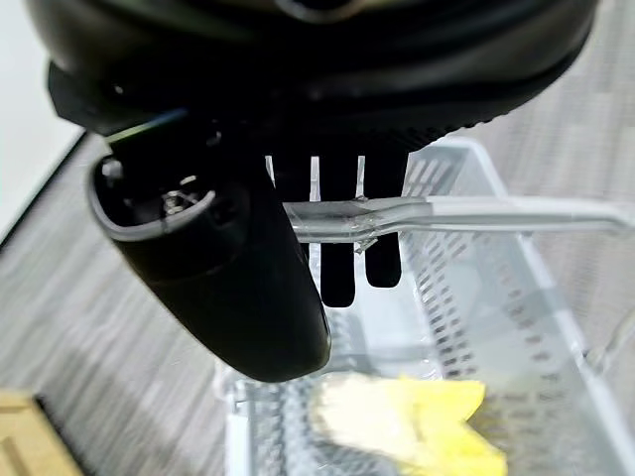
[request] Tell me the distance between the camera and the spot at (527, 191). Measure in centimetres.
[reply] 69.9 centimetres
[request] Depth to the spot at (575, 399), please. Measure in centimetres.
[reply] 22.4 centimetres
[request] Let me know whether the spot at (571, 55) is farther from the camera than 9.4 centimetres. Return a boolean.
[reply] False
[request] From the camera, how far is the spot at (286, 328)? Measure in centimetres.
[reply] 6.6 centimetres
